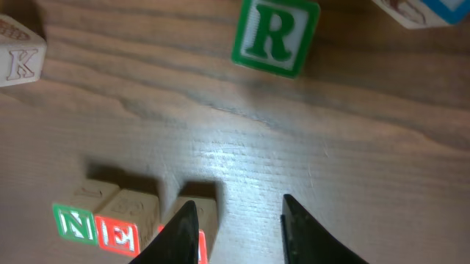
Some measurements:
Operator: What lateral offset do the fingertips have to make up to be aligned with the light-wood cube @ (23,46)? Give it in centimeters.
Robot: Left: 11.9 cm.
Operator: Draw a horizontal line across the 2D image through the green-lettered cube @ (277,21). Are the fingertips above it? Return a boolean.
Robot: False.
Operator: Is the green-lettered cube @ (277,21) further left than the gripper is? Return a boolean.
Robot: False
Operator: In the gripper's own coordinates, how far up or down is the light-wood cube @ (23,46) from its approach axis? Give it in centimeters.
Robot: Up: 5.9 cm.
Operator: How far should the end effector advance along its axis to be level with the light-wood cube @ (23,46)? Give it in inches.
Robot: 2.7 in.
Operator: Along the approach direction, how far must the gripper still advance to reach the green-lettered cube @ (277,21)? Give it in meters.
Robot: 0.032 m.
